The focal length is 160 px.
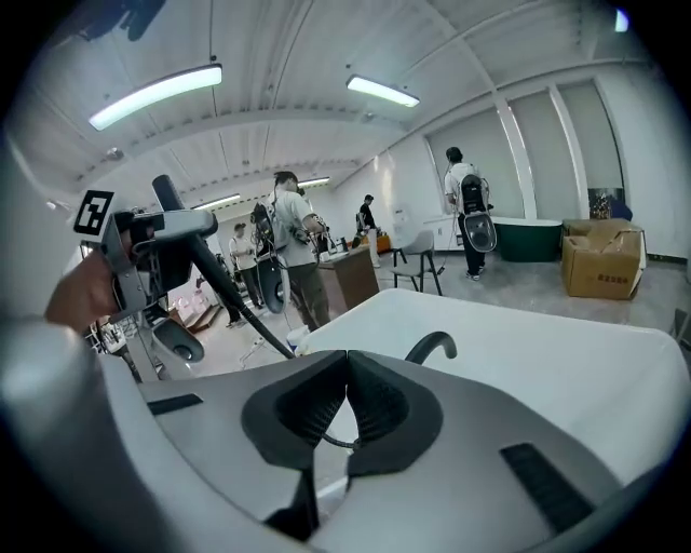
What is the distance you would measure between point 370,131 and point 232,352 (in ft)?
15.28

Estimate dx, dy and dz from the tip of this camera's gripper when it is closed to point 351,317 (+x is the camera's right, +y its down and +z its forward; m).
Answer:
(0.038, 0.204, 0.816)

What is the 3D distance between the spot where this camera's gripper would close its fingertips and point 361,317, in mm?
868

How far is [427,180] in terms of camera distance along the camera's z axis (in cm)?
310.9

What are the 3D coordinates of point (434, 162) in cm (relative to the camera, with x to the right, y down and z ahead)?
(187.8, -232.9, 287.2)

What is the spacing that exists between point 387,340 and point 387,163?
171.46 inches

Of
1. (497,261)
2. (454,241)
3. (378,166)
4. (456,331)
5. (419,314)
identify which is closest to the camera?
(456,331)

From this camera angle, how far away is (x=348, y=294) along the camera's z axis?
170.5cm

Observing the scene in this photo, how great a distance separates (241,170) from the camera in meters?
2.88

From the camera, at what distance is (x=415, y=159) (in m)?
3.12

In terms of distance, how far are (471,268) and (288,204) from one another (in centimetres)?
231.5

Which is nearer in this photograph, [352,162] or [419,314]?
[419,314]

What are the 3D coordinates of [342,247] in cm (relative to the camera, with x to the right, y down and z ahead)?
(-4.2, -30.9, 207.6)

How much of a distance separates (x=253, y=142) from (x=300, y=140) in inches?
35.70

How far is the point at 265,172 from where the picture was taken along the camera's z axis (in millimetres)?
3343

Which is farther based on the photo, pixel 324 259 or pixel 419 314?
pixel 324 259

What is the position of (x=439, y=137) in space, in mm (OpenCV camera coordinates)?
(1941, -2782, 2564)

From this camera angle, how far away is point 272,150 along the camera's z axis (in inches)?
104.22

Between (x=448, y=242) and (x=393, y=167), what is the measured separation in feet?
7.70

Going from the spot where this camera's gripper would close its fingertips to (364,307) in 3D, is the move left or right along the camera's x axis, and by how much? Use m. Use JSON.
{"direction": "right", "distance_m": 0.117}

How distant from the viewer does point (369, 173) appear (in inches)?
171.32

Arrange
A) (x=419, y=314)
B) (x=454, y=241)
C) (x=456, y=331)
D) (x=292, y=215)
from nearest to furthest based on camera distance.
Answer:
(x=456, y=331), (x=419, y=314), (x=292, y=215), (x=454, y=241)

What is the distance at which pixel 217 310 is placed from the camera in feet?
13.26

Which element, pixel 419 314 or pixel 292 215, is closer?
pixel 419 314

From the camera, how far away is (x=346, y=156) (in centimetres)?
384.4

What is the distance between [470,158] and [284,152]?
3.68 m

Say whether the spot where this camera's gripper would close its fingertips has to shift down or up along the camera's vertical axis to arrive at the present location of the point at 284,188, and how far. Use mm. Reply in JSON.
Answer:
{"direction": "up", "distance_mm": 777}
